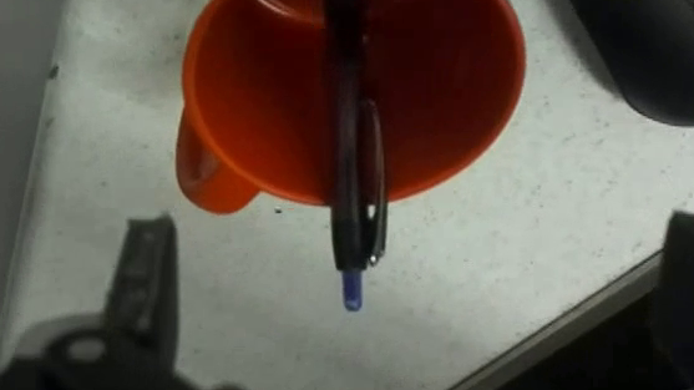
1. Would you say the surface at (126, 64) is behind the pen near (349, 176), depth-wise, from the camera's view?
yep
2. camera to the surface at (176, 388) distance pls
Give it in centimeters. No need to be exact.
10cm
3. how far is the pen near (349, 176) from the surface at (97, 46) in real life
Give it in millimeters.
131mm
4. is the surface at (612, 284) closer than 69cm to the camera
yep
